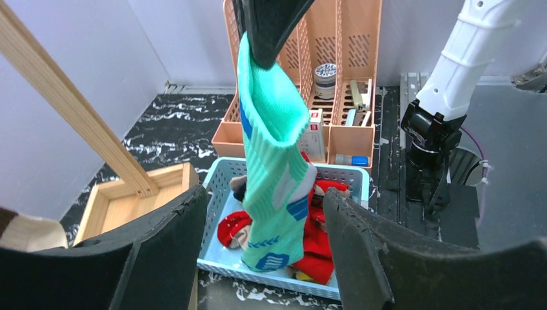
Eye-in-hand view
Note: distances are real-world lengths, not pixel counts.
The segment joining pixel <119, 164> and pixel <364, 154> has a length of 49.4 centimeters.
The z-distance from the camera to pixel <215, 190> is 55.4 centimeters.
In this image, the depth of pixel <271, 22> is roughly 15.8 centimeters.
Of pixel <364, 154> and pixel <266, 89>, the one in front from the camera's view is pixel <266, 89>.
